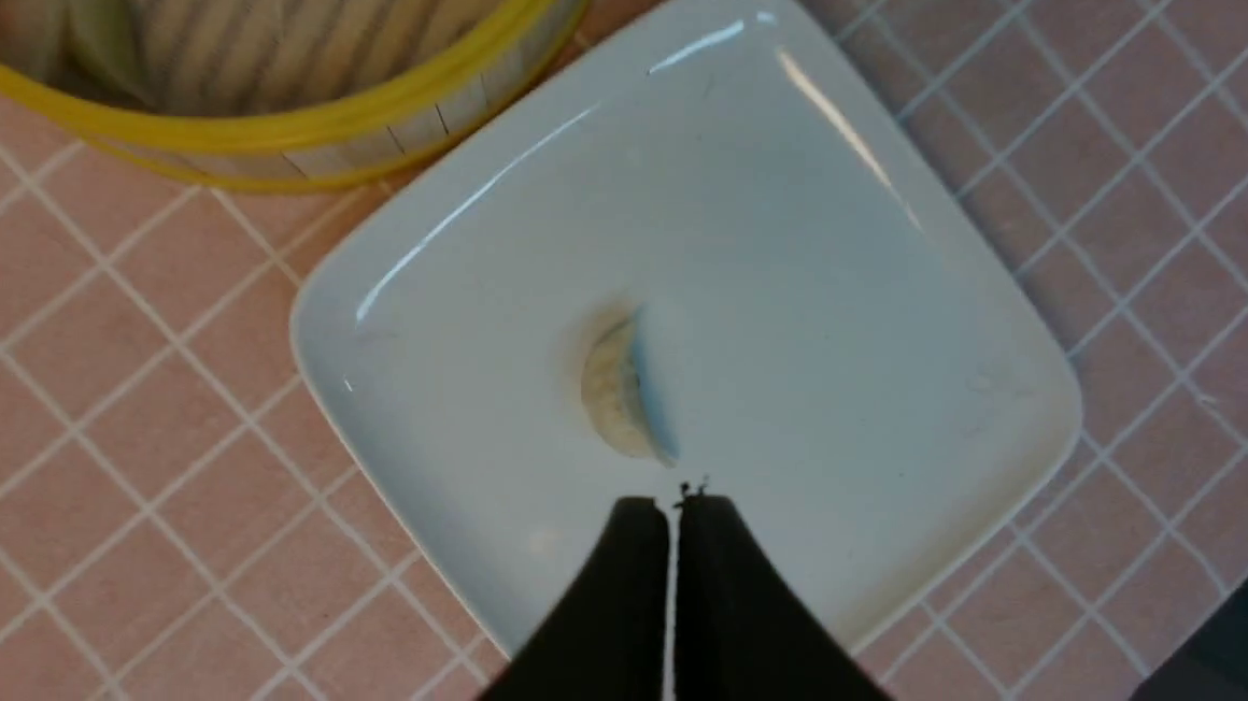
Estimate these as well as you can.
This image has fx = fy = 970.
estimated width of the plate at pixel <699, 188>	0.239 m
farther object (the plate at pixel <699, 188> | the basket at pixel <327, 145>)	the plate
